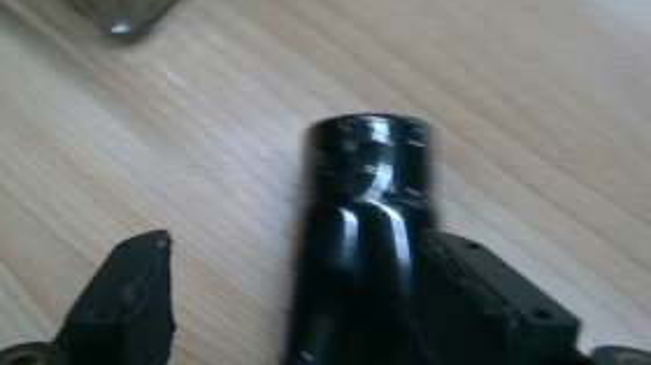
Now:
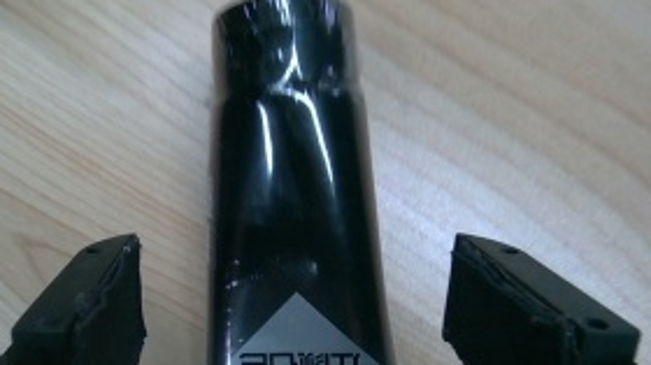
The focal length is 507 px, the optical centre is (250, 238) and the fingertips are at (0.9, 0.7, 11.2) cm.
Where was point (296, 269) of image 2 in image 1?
out of view
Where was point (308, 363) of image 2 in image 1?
out of view
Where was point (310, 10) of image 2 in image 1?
[398, 133]
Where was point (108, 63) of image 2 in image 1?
[194, 150]
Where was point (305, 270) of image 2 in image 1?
out of view
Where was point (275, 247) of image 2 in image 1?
[347, 343]
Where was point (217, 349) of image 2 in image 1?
out of view
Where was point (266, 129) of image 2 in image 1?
[347, 232]
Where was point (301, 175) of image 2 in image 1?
[378, 278]
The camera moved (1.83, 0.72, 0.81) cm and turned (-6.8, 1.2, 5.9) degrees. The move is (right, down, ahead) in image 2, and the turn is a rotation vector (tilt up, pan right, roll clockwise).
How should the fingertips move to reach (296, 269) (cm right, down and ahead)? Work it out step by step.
Same point in image 1: out of view, so can't triangulate
Estimated depth ≈ 12.2 cm
Right of the camera = (x - centre x) * depth / focal length = (296 - 250) * 12.2 / 507 = 1.1 cm
Down from the camera = (y - centre y) * depth / focal length = (269 - 238) * 12.2 / 507 = 0.7 cm
From the fingertips = (right, down, depth) - fingertips = (1.1, 0.7, 12.2) - (0.9, 0.7, 11.2) = (0.2, 0.0, 1.0) cm
Between the fingers? maybe
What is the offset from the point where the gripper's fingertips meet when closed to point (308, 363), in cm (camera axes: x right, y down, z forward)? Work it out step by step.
Same point in image 1: out of view, so can't triangulate
Estimated depth ≈ 12.2 cm
Right of the camera = (x - centre x) * depth / focal length = (308 - 250) * 12.2 / 507 = 1.4 cm
Down from the camera = (y - centre y) * depth / focal length = (363 - 238) * 12.2 / 507 = 3.0 cm
From the fingertips = (right, down, depth) - fingertips = (1.4, 3.0, 12.2) - (0.9, 0.7, 11.2) = (0.5, 2.3, 1.0) cm
Between the fingers? no
